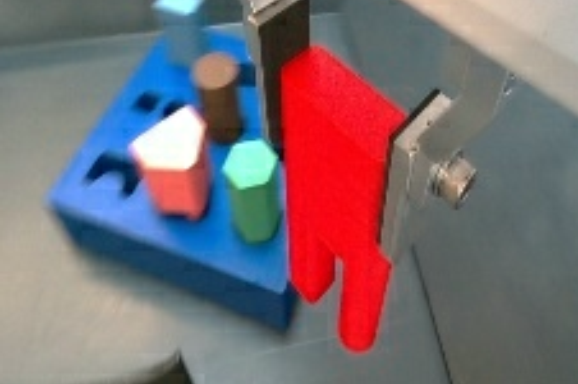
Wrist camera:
If a lamp at the camera lit two equally pale objects, which would get more light, the red block at pixel (338, 129) or the brown cylinder at pixel (216, 75)?
The red block

Would the brown cylinder at pixel (216, 75) need a longer hook than the red block at pixel (338, 129) to pull it in to the camera?
Yes

Name the side of the brown cylinder at pixel (216, 75) where the red block at pixel (338, 129) is, left or right.
Right

In a horizontally flipped copy of this image, which side of the red block at pixel (338, 129) would the brown cylinder at pixel (216, 75) be on, right or left?
Right

